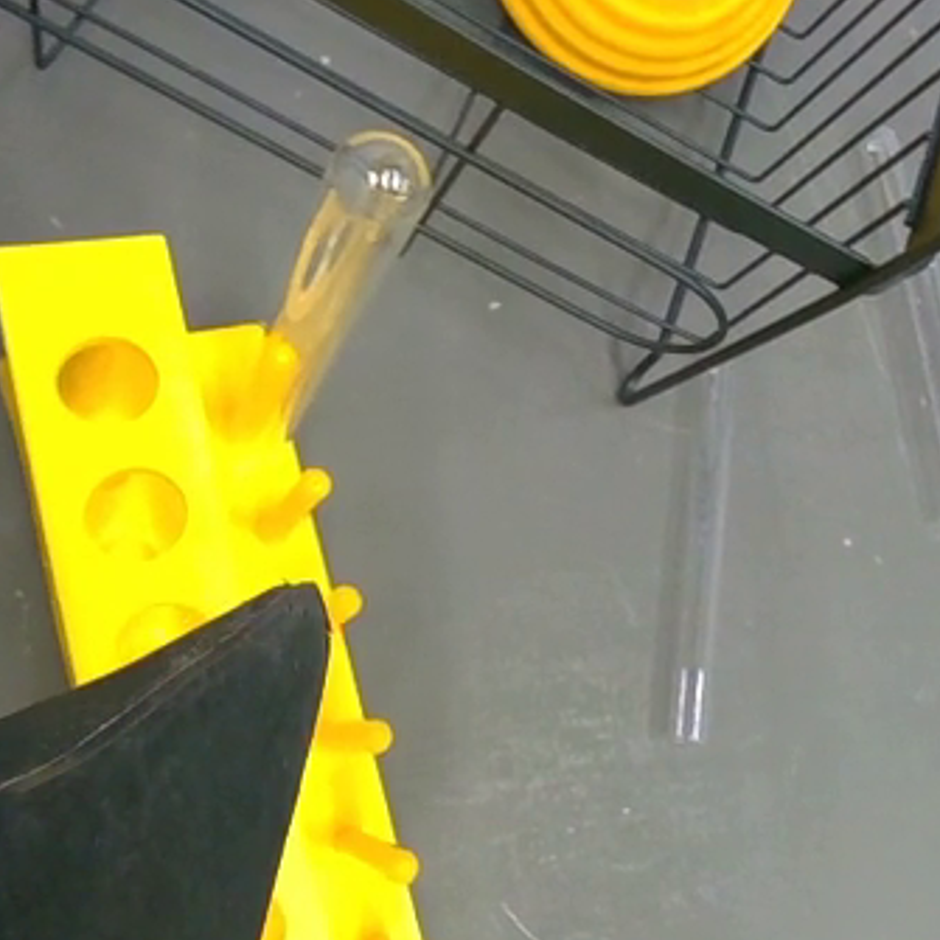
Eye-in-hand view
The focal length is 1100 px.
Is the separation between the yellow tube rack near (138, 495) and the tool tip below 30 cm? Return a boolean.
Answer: true
